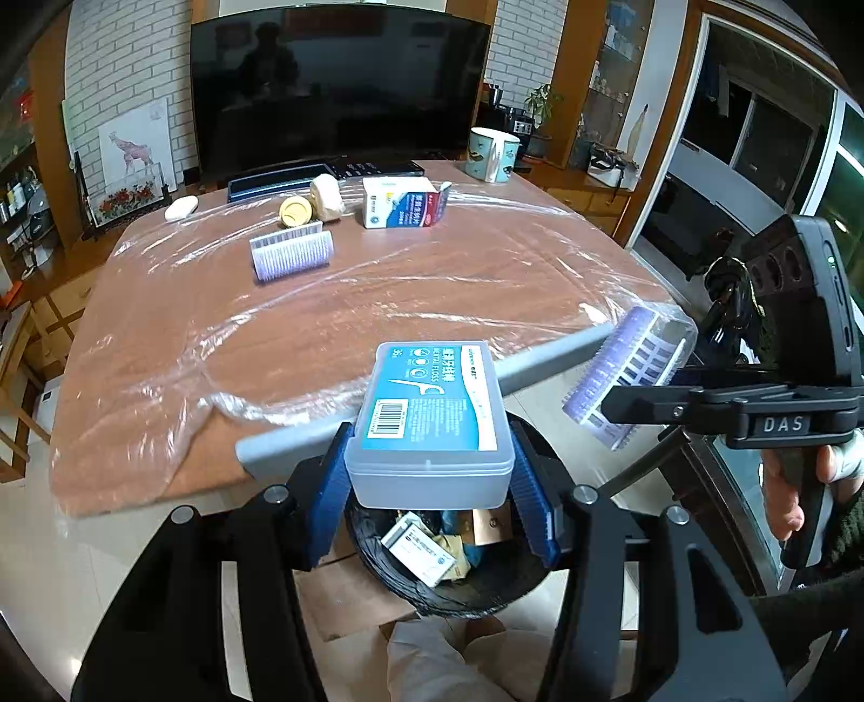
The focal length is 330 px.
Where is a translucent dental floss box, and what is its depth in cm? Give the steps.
Pixel: (432, 416)
Edges: (355, 425), (507, 425)
Apparent size = 507 - 355 = 152 px
Actual size ≈ 5.1 cm
Depth = focal length × actual size / apparent size = 330 × 5.1 / 152 = 11.1 cm
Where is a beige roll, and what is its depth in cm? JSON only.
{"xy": [327, 196], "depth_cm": 31.2}
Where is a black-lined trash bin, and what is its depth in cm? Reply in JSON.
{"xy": [449, 594], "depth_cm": 29.4}
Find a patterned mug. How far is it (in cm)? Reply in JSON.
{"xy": [493, 154], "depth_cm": 45.9}
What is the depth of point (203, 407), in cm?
18.1
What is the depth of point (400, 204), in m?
0.33
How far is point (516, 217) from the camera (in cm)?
41.9
